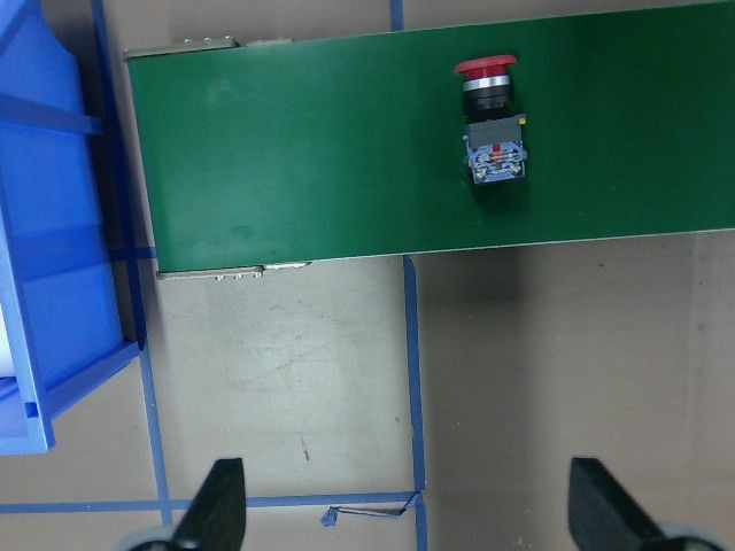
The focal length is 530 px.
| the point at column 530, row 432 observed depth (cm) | 47 |
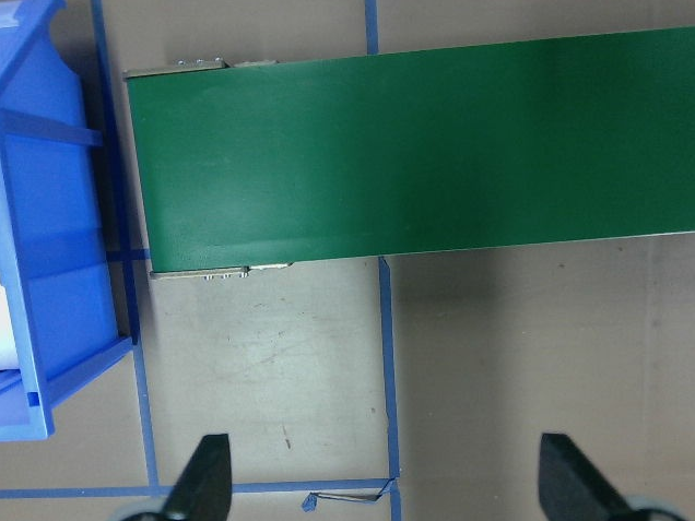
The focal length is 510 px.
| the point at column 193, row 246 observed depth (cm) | 40 |
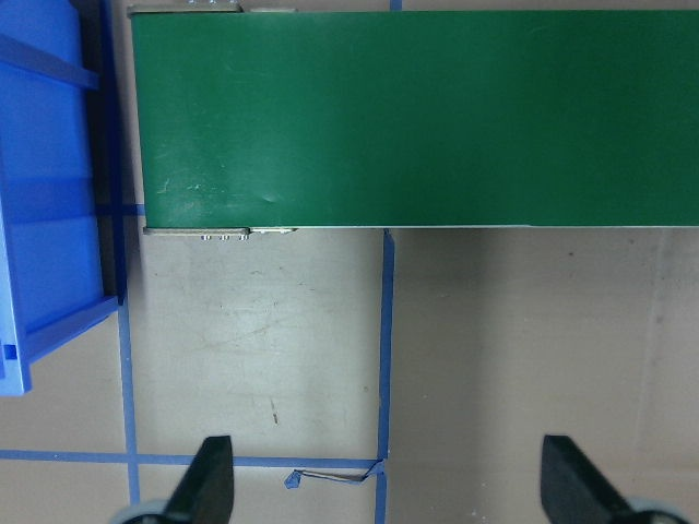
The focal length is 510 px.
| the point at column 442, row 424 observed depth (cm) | 47 |
